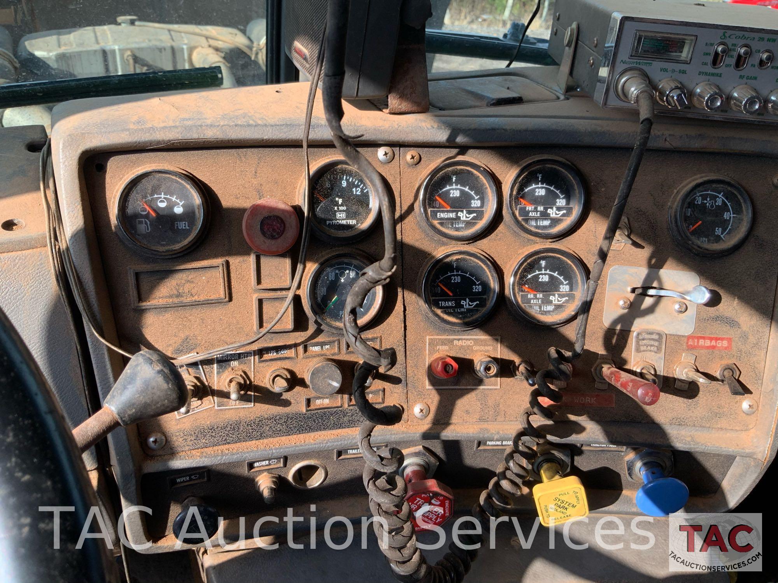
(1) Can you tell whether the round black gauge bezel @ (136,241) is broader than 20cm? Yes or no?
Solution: no
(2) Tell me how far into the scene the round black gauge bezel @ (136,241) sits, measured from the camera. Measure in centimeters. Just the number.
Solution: 57.2
